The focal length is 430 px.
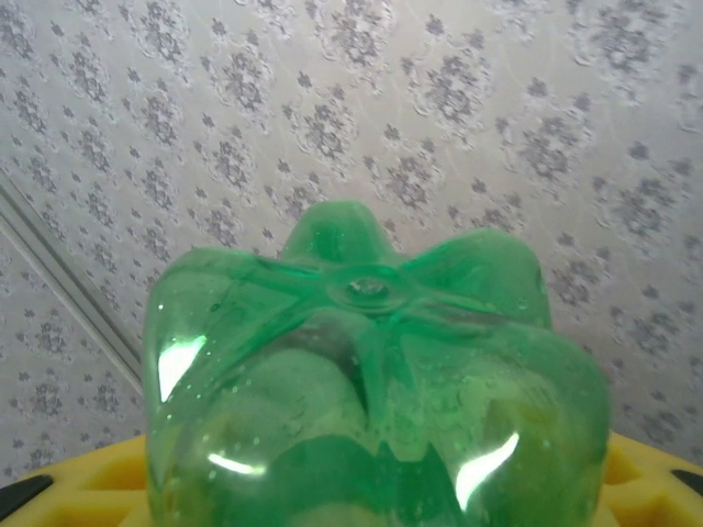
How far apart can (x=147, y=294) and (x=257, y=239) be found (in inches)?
9.65

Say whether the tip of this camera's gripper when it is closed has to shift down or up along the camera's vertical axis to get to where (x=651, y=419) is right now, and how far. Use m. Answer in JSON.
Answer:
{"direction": "down", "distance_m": 0.126}

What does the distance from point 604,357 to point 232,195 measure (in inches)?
16.26

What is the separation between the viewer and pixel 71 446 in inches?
24.50

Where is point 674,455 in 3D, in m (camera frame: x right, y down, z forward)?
(0.344, 0.204, 0.453)

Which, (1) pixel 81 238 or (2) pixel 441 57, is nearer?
(2) pixel 441 57

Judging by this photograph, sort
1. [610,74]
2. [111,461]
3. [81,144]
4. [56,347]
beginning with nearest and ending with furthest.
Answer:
[111,461], [610,74], [81,144], [56,347]

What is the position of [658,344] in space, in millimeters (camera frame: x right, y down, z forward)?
(280, 74, 389)

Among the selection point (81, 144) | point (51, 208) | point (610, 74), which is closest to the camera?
point (610, 74)

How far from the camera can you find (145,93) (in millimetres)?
425

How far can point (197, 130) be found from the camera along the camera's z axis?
429mm

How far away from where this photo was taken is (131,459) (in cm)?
7.1

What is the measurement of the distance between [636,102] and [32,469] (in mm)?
794

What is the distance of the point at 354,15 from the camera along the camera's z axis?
0.323 metres

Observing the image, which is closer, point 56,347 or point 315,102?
point 315,102

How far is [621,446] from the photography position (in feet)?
0.239

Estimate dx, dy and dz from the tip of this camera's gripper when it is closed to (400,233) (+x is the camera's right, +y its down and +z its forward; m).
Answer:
(0.045, -0.065, 0.322)

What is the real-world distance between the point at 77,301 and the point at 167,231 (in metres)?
0.239

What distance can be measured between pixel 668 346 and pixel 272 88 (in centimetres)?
42.6

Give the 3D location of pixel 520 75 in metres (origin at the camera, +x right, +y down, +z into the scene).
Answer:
(0.120, -0.136, 0.307)

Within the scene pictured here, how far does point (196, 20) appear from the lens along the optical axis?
366mm

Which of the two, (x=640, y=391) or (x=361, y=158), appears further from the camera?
(x=640, y=391)

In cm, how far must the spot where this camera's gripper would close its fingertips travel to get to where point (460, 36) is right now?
30.1

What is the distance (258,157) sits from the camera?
422mm

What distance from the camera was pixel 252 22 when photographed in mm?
351

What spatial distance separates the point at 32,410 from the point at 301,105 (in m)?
0.564

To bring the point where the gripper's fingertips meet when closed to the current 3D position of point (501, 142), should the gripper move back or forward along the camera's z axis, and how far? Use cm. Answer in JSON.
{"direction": "forward", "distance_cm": 24.3}
